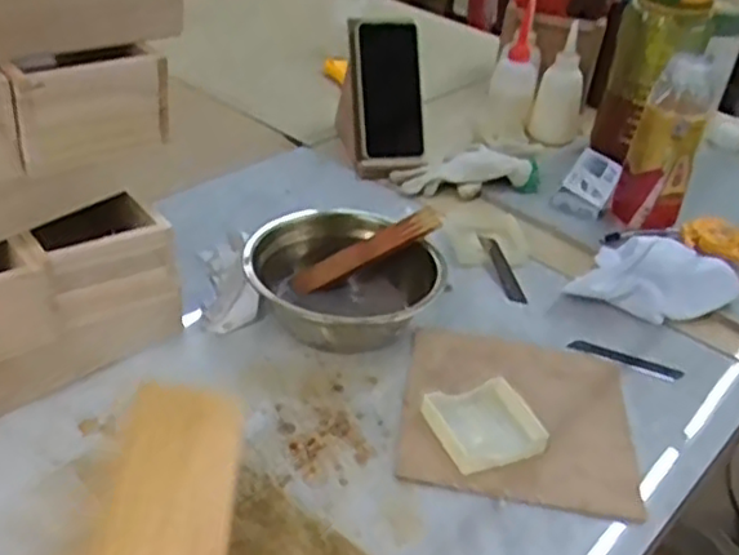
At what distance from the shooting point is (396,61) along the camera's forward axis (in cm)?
99.1

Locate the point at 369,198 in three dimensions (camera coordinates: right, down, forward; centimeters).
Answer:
(0.0, -9.5, 95.4)

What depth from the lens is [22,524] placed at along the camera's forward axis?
0.50 metres

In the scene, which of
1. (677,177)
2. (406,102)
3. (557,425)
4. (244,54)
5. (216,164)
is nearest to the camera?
(557,425)

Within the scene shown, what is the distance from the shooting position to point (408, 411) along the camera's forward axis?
62.1 cm

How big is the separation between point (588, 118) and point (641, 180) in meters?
0.29

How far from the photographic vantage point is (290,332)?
0.69 metres

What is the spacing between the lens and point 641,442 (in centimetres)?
65.3

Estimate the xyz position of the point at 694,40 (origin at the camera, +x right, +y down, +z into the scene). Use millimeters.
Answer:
(392, -286, 975)

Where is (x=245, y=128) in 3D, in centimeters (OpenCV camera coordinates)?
(-17.1, -20.5, 109.2)

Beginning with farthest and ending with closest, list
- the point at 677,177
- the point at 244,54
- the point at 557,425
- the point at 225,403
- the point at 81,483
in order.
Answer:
the point at 244,54
the point at 677,177
the point at 557,425
the point at 81,483
the point at 225,403

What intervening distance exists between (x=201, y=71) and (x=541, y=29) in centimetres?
53.4

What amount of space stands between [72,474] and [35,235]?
0.569ft

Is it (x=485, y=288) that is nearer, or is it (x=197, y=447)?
(x=197, y=447)

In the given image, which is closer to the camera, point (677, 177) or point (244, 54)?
point (677, 177)

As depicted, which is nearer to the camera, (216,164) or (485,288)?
(485,288)

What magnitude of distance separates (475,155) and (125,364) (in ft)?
1.78

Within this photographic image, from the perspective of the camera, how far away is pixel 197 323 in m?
0.70

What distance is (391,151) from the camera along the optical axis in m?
1.00

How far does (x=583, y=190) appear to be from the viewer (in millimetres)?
937

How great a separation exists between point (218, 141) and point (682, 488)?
2.507 ft

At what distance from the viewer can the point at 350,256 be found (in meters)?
0.74

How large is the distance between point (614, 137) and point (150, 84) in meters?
0.68
